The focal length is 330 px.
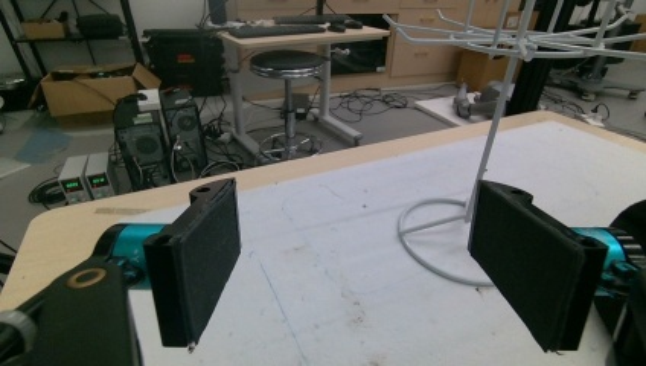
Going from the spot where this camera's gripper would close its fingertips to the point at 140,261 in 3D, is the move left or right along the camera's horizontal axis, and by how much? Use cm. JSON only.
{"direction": "left", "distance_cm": 5.1}

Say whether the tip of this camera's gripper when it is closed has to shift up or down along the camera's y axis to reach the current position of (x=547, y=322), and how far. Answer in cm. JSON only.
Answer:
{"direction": "down", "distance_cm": 2.2}

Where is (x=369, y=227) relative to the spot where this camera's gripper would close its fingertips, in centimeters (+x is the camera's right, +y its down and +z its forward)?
(4.3, 4.3, 26.1)

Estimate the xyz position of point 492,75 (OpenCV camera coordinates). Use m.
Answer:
(1.390, -0.882, 2.695)

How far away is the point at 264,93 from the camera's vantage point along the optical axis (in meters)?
2.54

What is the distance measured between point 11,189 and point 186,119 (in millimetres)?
860

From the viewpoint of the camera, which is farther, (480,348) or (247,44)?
(247,44)

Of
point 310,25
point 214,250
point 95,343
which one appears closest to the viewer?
point 95,343

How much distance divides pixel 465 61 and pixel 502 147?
272.9cm

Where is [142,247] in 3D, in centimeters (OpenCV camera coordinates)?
(-4.2, 1.5, 7.6)

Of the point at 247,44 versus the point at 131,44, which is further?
the point at 131,44

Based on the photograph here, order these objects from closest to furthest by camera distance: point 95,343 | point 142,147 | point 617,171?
point 95,343
point 617,171
point 142,147

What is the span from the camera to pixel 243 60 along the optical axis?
1.80m

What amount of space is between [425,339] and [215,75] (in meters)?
2.68

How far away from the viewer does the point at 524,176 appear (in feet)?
1.58

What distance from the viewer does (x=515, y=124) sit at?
25.85 inches

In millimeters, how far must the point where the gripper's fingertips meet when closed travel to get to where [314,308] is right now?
198

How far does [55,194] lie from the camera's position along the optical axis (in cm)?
145.1

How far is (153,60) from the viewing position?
241.8cm

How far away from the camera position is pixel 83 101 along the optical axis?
2.01 meters

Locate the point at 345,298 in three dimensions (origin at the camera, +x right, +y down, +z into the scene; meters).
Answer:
(0.019, 0.102, 0.293)

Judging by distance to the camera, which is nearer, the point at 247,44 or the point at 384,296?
the point at 384,296

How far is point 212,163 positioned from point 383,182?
1.42m

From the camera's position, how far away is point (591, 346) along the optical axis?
258mm

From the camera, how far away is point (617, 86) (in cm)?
291.7

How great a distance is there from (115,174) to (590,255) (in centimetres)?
173.0

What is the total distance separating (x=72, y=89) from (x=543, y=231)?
2.52 meters
